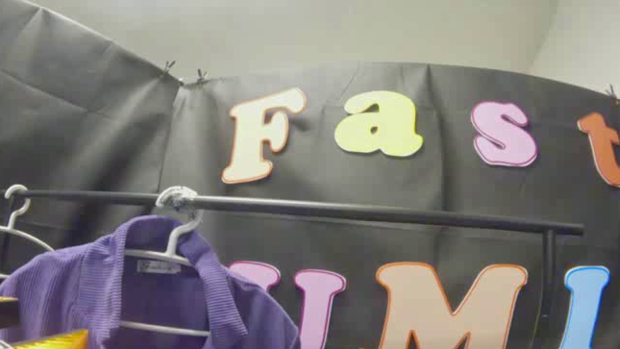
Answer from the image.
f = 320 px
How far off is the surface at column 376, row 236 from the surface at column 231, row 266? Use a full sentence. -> The distance from the surface at column 231, row 266 to the surface at column 376, row 236 is 377 mm.
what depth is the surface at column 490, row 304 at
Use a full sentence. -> The camera is separated from the surface at column 490, row 304 by 534 mm.
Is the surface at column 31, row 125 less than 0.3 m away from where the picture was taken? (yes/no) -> no
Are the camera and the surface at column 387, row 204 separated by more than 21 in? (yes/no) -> yes
